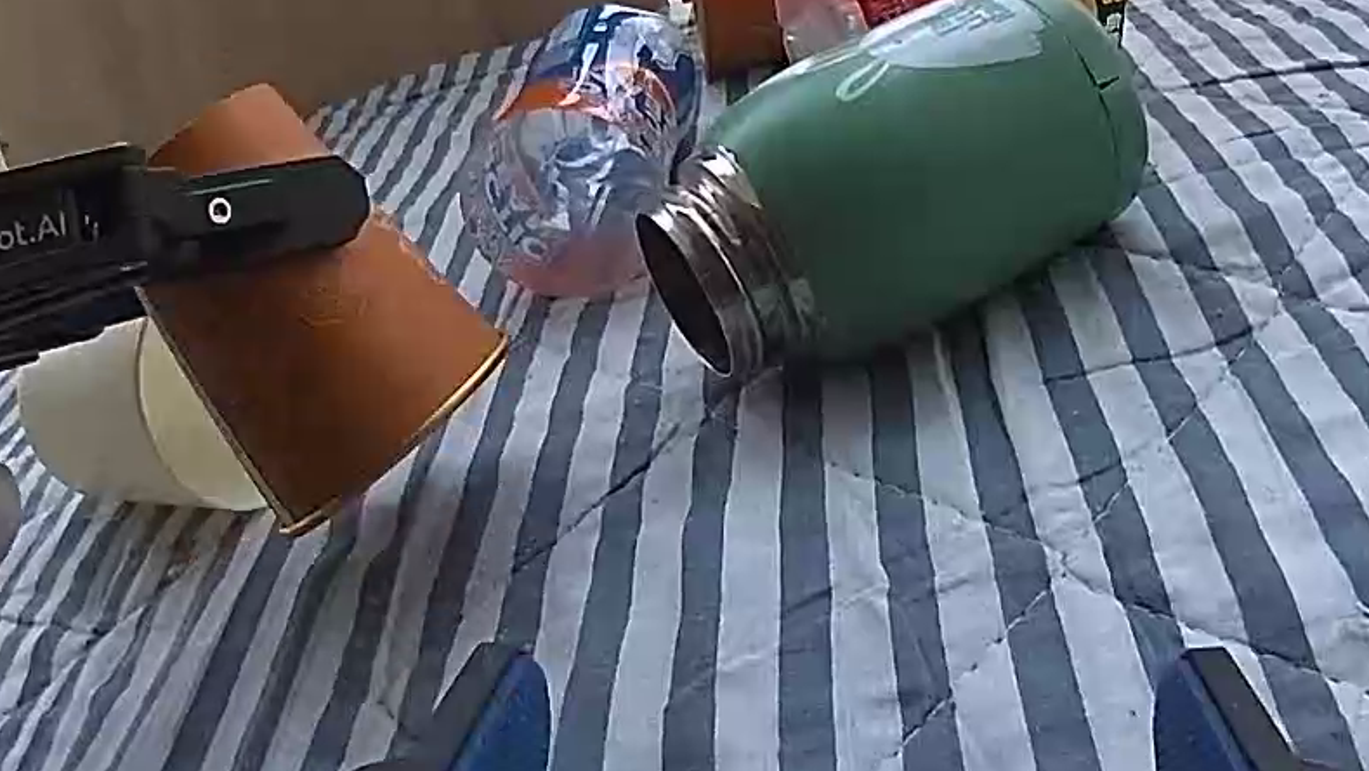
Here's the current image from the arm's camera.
When the wrist drifts left in the image from above the orange paper cup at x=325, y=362, is it going away from or toward the green flask?
away from
If an object at the centre and the green flask were listed from left to right, would the green flask be listed after or before the centre object?
after
Which side edge, left or right, would the orange paper cup leave the frame through if it took the longest horizontal path out?
right
